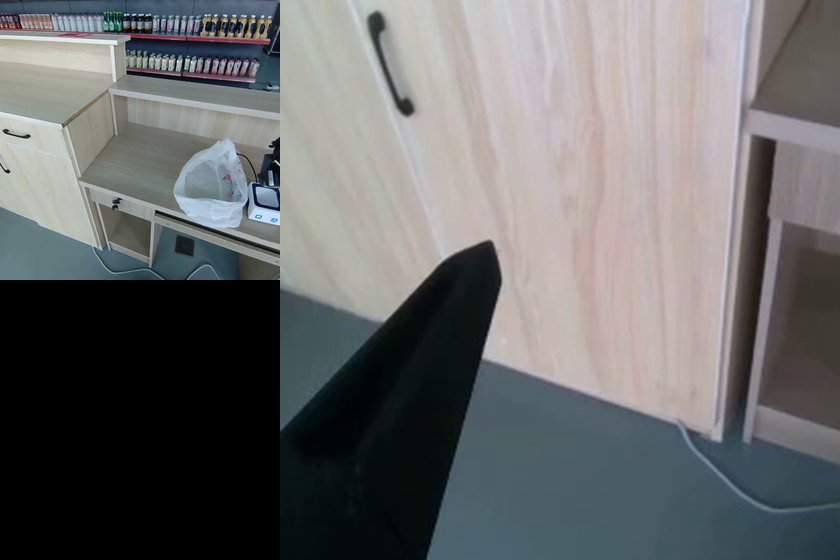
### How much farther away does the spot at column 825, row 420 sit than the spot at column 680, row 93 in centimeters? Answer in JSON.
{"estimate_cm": 35.3}

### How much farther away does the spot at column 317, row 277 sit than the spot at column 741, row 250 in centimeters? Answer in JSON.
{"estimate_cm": 50.0}

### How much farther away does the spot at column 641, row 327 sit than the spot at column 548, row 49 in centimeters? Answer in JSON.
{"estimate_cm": 26.1}

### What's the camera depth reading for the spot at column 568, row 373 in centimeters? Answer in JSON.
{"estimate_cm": 111.5}

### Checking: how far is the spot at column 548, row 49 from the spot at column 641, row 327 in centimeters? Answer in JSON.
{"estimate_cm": 41.3}

